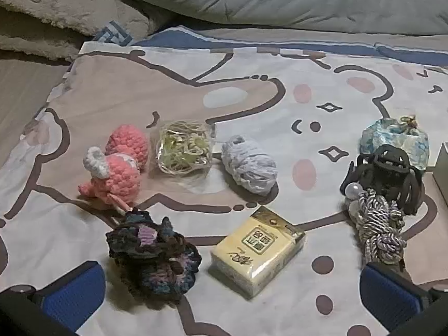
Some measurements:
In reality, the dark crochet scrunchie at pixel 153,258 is 6 centimeters wide.
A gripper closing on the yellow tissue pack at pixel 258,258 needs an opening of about 8 centimeters.
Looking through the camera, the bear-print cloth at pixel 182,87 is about 59 centimeters away.
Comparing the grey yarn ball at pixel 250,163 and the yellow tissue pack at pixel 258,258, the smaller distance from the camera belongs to the yellow tissue pack.
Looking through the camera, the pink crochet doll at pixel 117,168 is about 38 centimeters away.
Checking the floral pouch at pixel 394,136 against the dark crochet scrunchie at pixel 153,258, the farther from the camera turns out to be the floral pouch.
